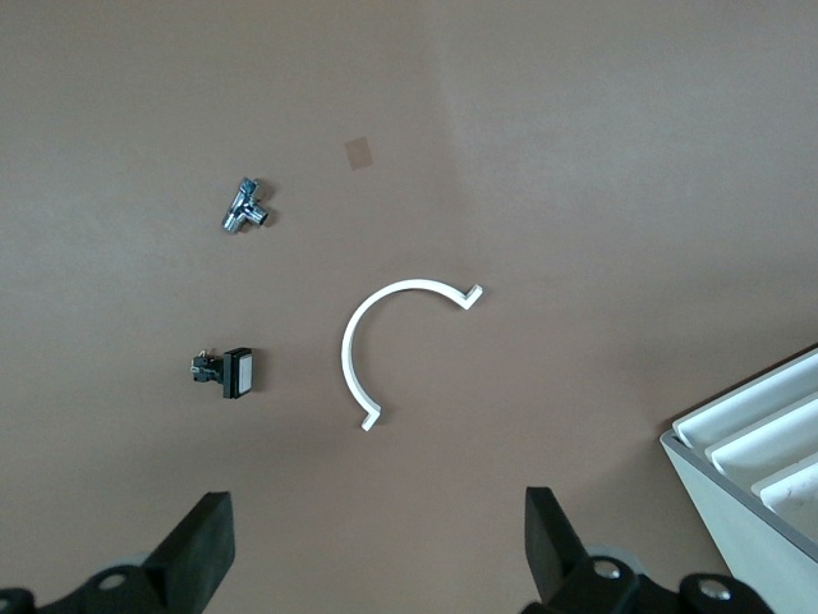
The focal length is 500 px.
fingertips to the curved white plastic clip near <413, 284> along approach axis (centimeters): 37.0
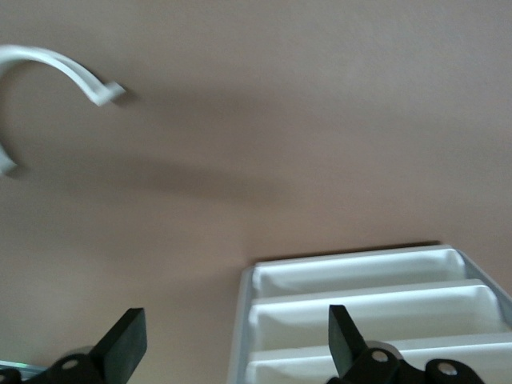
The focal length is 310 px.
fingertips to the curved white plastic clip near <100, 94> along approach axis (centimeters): 16.8
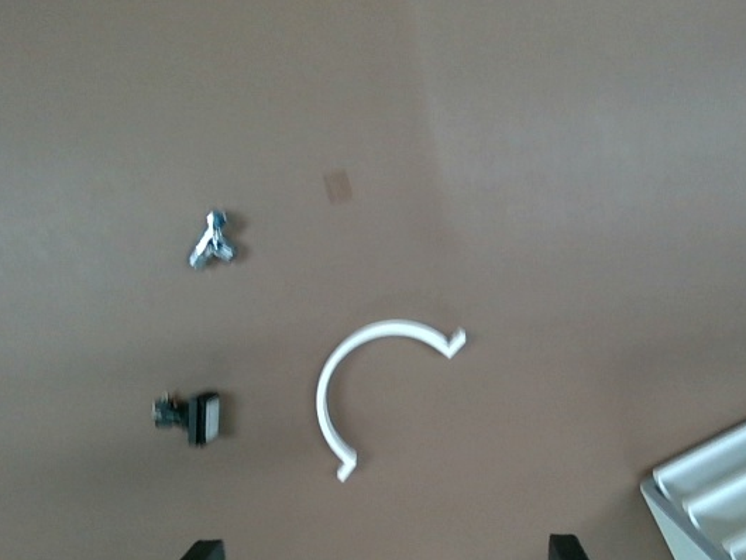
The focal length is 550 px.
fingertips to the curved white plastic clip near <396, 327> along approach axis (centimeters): 39.5
